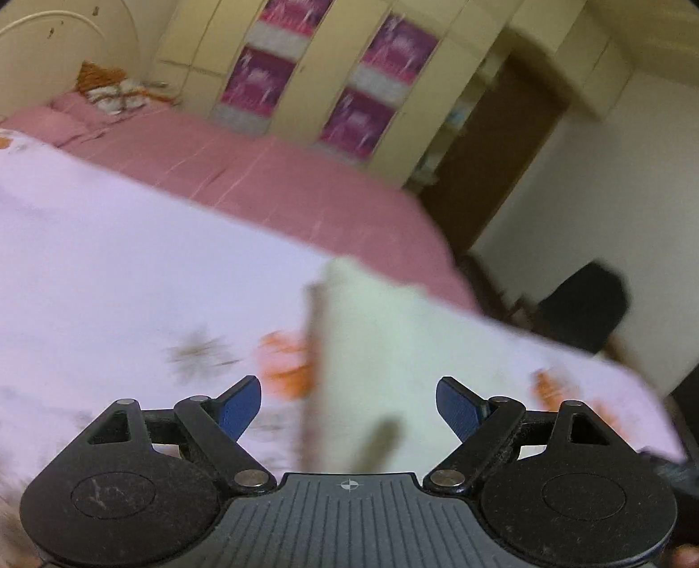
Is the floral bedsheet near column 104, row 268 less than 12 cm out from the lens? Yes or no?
no
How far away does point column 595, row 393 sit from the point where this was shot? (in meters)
0.465 m
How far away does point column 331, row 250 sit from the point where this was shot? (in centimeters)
91.9 cm
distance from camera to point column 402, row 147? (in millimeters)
2165 mm
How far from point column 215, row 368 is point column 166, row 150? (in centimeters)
114.7 cm
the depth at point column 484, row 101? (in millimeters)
2298 mm
